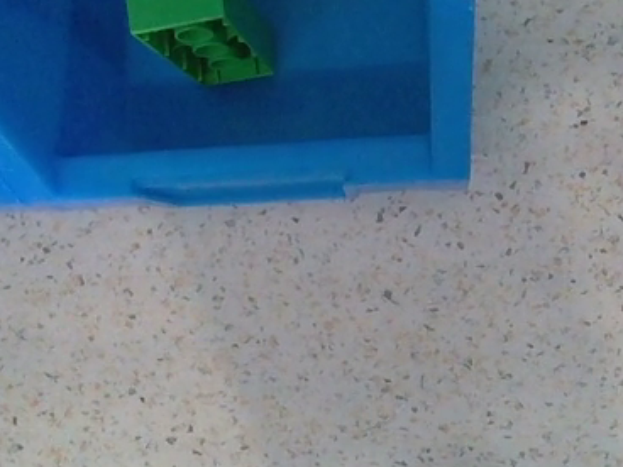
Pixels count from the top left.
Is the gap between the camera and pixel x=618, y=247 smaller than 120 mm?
no

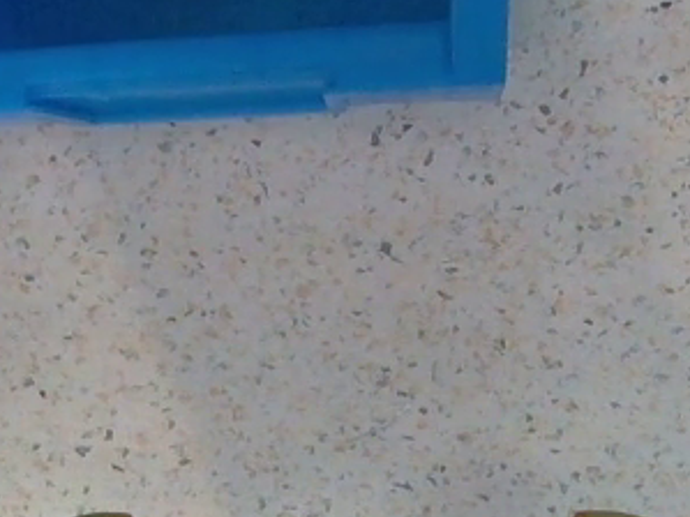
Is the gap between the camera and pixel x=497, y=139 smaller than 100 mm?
no

